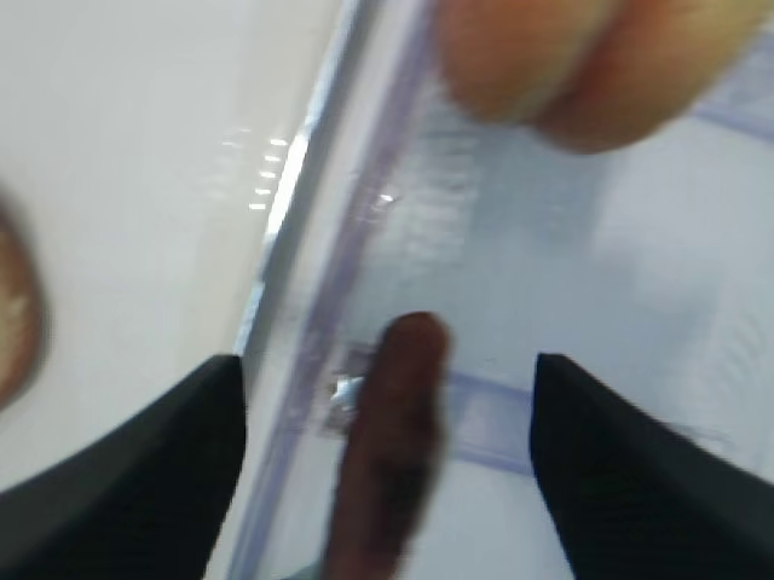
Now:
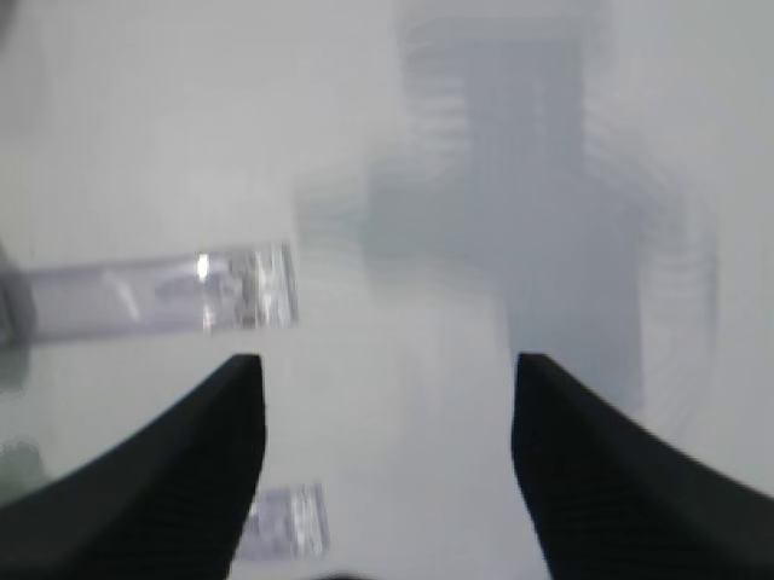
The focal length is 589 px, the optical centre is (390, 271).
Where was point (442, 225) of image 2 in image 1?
out of view
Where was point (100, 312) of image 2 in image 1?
hidden
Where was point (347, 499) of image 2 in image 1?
out of view
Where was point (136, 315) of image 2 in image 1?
hidden
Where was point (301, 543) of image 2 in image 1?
out of view
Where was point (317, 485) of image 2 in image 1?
out of view
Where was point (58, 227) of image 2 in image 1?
hidden
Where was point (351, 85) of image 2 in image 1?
out of view
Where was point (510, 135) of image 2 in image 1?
out of view
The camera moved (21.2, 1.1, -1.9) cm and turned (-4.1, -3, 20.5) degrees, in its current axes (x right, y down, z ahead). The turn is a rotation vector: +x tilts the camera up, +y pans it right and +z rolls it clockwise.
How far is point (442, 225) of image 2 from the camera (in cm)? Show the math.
Same point in image 1: out of view, so can't triangulate
Depth by eye ≈ 25.2 cm
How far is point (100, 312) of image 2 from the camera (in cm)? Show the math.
Same point in image 1: hidden, so can't triangulate
Depth by eye ≈ 25.0 cm
